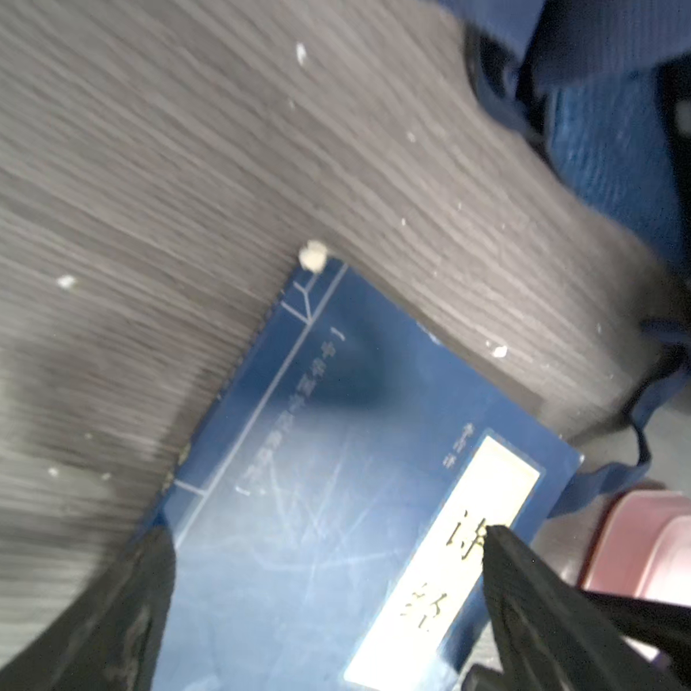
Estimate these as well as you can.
the thick blue book at column 357, row 459 lateral offset from jaws: Right by 1.2 centimeters
estimated depth of the thick blue book at column 357, row 459: 11.6 centimeters
